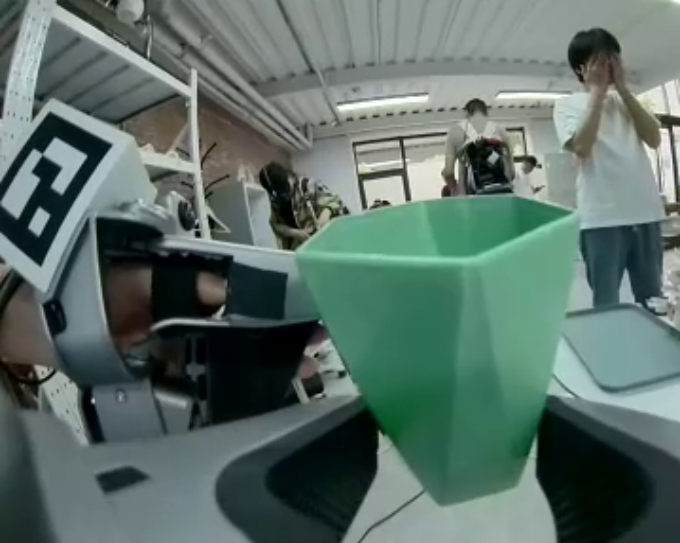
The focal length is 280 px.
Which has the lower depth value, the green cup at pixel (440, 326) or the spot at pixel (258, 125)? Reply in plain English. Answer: Of the spot at pixel (258, 125) and the green cup at pixel (440, 326), the one nearer the lens is the green cup at pixel (440, 326).
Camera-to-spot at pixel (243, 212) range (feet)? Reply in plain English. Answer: The depth of the spot at pixel (243, 212) is 7.8 feet.
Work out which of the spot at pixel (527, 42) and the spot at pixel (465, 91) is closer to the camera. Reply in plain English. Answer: When the spot at pixel (527, 42) and the spot at pixel (465, 91) are compared by distance to the camera, the closer is the spot at pixel (527, 42).
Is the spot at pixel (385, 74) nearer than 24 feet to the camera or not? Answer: yes
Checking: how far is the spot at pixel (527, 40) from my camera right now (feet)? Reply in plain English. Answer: The spot at pixel (527, 40) is at a depth of 7.0 feet.
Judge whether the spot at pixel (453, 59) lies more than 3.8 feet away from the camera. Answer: yes
